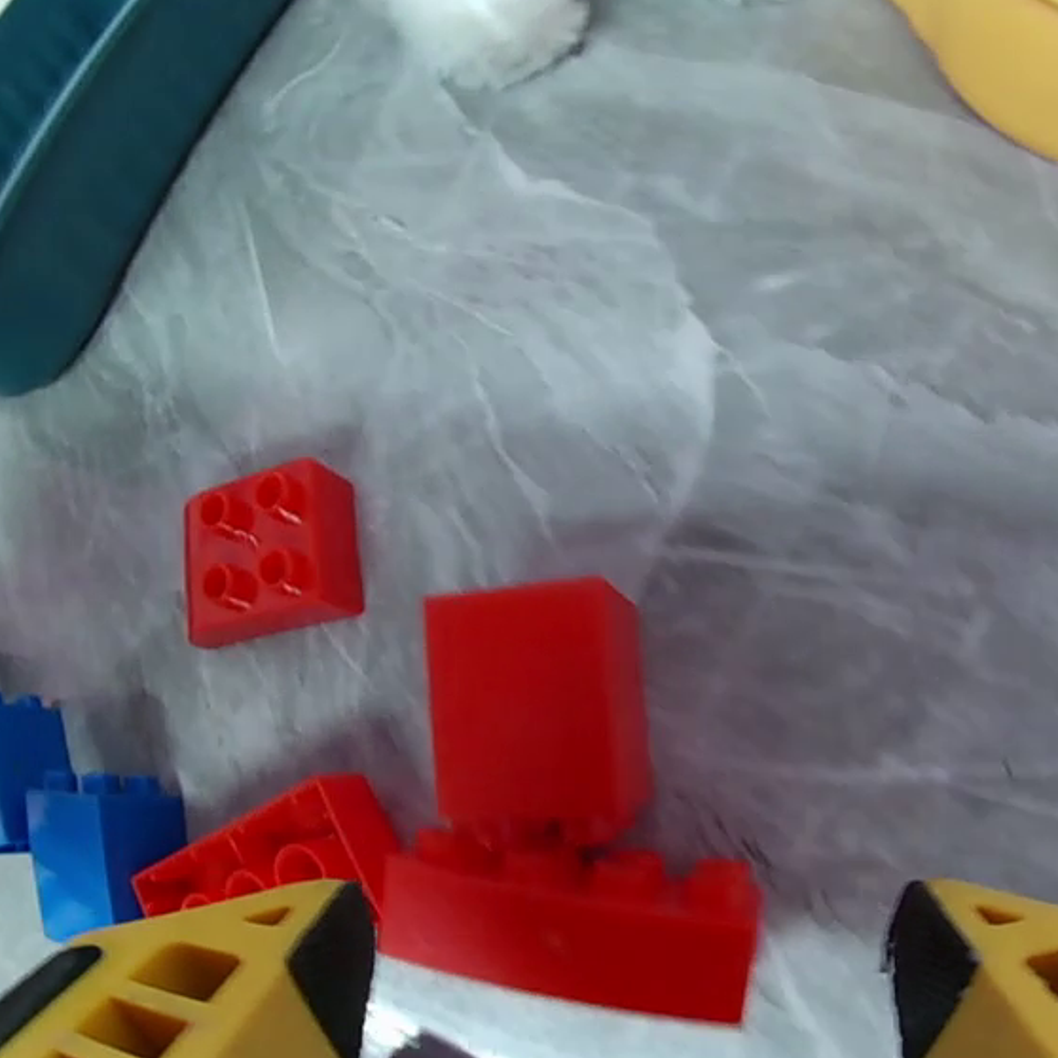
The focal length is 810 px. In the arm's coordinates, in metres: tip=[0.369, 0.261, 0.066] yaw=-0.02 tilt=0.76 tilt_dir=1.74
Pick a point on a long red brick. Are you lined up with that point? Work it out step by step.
Long red brick: at (567, 935)
Spot straight below the gripper: (672, 886)
Offset right in the image ≈ -0.017 m
Offset up in the image ≈ -0.008 m
Image right, in the arm's axes = (cos(yaw), sin(yaw)) = (cos(-0.02), sin(-0.02)) = (1.000, -0.020)
Image up, in the arm's axes = (-sin(yaw), cos(yaw)) = (0.020, 1.000)
Move = offset right × image right + offset up × image up = -0.017 × (1.000, -0.020) + (-0.008) × (0.020, 1.000) = (-0.017, -0.008) m
New position = tip + move = (0.369, 0.261) + (-0.017, -0.008) = (0.352, 0.253) m
Distance to move = √((-0.017)² + (-0.008)²) = 0.019 m
Lined up (within 0.02 m)? 0.019 < 0.02, so yes
